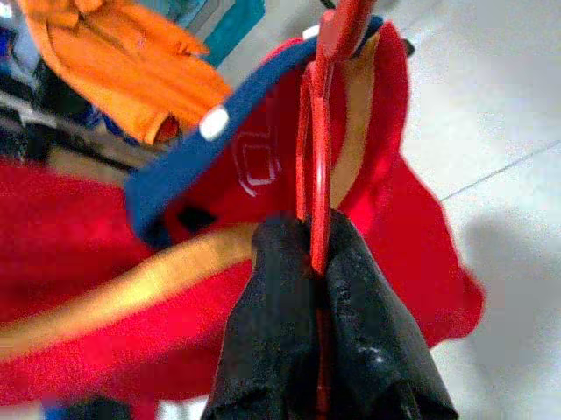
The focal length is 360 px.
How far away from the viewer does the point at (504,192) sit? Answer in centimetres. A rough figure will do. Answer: 71 cm
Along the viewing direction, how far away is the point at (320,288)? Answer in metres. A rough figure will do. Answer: 0.07 m
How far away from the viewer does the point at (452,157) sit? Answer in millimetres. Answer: 799 mm
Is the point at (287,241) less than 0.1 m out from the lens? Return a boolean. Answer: true
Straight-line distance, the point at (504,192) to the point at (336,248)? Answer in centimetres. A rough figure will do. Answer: 78 cm
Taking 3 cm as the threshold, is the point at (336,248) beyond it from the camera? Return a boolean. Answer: true
